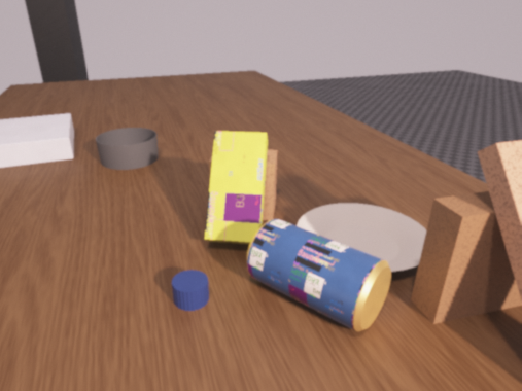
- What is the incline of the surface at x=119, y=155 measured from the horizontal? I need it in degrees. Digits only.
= 88
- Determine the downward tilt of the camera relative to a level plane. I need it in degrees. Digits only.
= 26
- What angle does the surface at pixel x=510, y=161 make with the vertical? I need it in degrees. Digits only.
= 39
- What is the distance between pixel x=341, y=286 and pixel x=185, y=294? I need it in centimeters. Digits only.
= 14.1
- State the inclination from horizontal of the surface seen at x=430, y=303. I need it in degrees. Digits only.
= 90
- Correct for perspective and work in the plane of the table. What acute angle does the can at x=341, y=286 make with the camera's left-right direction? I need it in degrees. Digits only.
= 38
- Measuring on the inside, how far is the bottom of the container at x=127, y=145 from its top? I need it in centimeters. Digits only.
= 4.1
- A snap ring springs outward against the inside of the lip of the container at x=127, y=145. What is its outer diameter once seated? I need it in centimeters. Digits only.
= 10.5
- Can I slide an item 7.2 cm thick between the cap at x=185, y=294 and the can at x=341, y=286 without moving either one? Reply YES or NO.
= NO.
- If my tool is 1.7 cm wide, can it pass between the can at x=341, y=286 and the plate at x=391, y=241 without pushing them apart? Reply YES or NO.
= NO.
